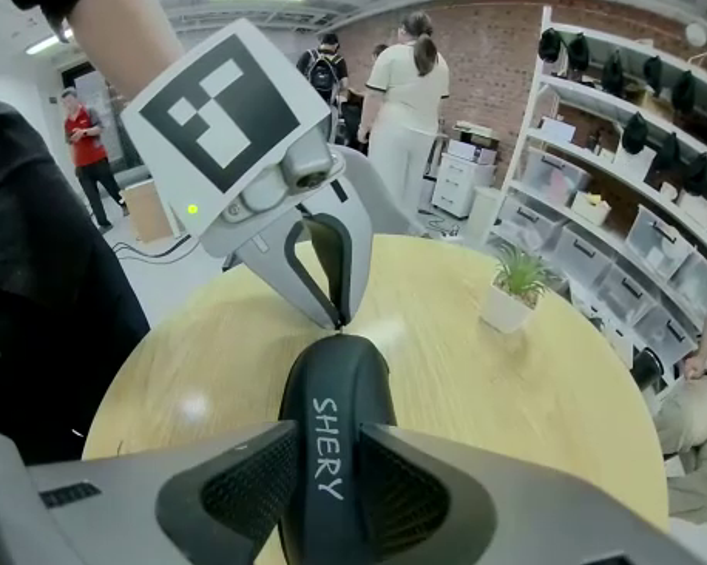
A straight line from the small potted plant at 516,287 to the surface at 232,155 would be 25.5cm long.
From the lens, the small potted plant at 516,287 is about 21.1cm away.
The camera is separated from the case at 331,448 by 9.2cm.
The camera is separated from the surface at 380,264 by 30.9cm.
